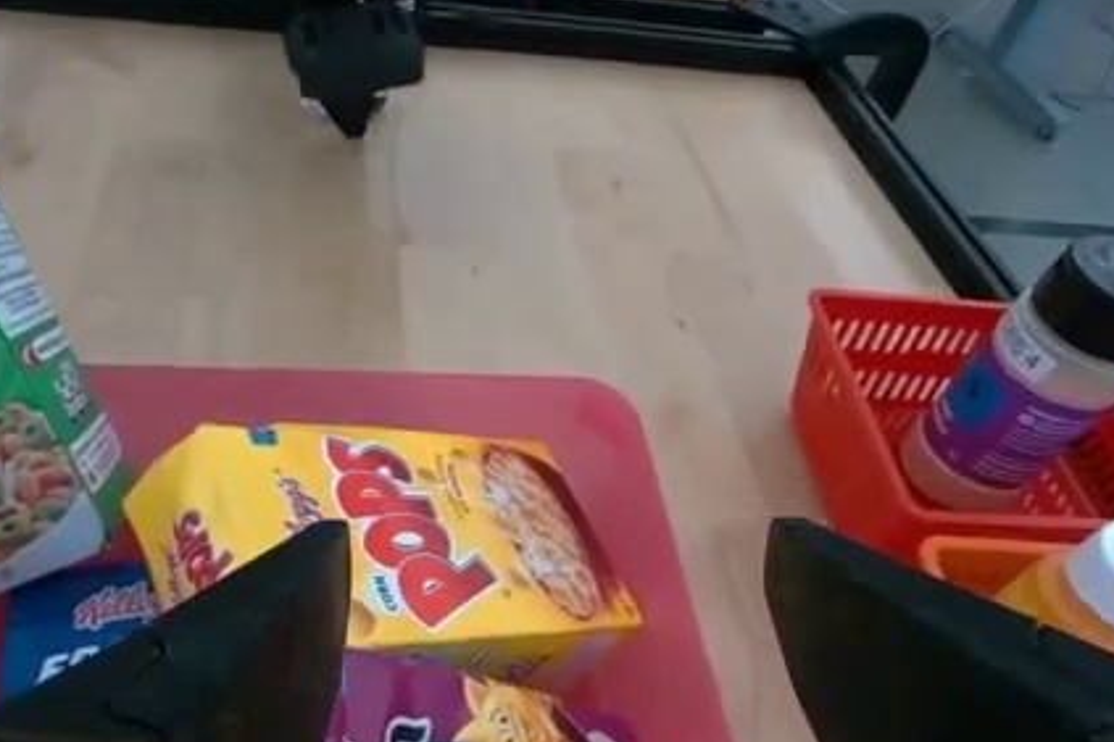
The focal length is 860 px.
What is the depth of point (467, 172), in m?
0.462
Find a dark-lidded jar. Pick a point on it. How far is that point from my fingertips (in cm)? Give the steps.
Where the fingertips would meet: pixel (555, 553), depth ≈ 10.9 cm
Dark-lidded jar: pixel (1086, 335), depth ≈ 27.9 cm
Ahead = object depth - fingertip depth = 27.9 - 10.9 = 17.0 cm
Right of the fingertips ≈ 19.2 cm
Down from the fingertips ≈ -4.2 cm
Total distance = sqrt(ahead^2 + right^2 + down^2) = sqrt(17.0^2 + 19.2^2 + (-4.2)^2) = 26.0 cm
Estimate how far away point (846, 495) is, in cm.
31.9
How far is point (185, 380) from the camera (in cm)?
25.5
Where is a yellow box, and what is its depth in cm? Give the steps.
Position in the image: (488, 590)
Opposite edges: (124, 504), (612, 574)
Apparent size = sqrt((612 - 124)^2 + (574 - 504)^2) = 493 px
True size ≈ 13.8 cm
Depth = focal length * true size / apparent size = 860 * 13.8 / 493 = 24.1 cm
